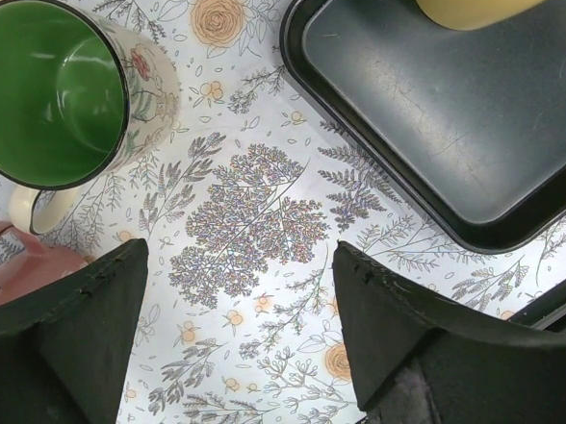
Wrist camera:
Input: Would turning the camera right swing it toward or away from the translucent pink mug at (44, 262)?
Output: Away from
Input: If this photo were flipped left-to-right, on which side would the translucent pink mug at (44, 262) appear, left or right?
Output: Right
